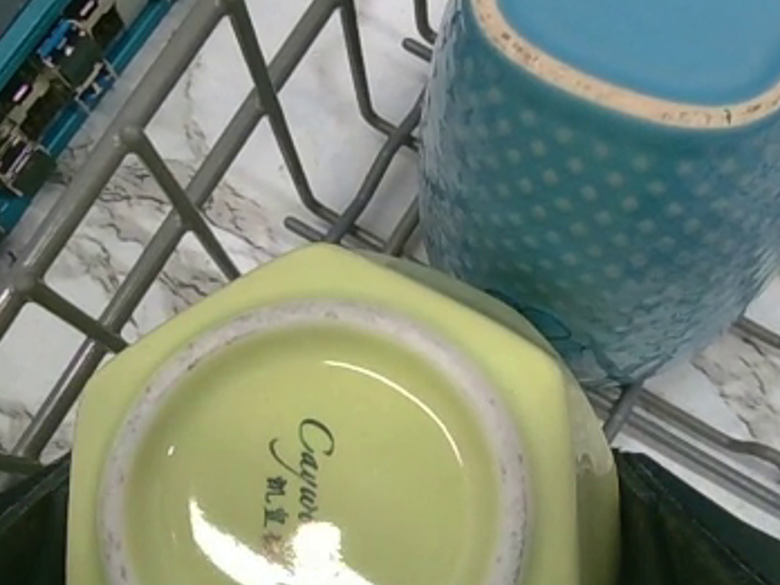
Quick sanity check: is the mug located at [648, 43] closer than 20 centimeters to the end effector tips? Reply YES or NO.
YES

